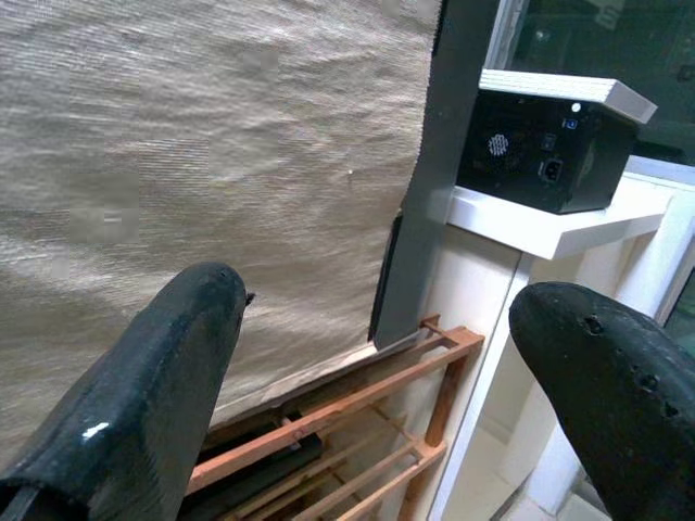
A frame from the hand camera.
<question>is the camera less than 30 centimetres away from point (218,18)
Write 1 for yes and 0 for no.</question>
<answer>1</answer>
<question>depth from camera for the black box at (550,147)</question>
<answer>about 54.6 centimetres</answer>
<question>Is the gap between the camera and the white ledge at (566,227) smaller than 32 centimetres? Write 1 for yes and 0 for no.</question>
<answer>0</answer>
<question>Need the farther of point (564,213) and point (79,399) from the camera.</question>
<answer>point (564,213)</answer>
<question>What distance separates point (279,365) from the camera?</question>
<answer>about 33.4 centimetres</answer>
<question>In the actual world, the black box at (550,147) is how far from point (501,270)?</question>
<answer>about 16.6 centimetres</answer>
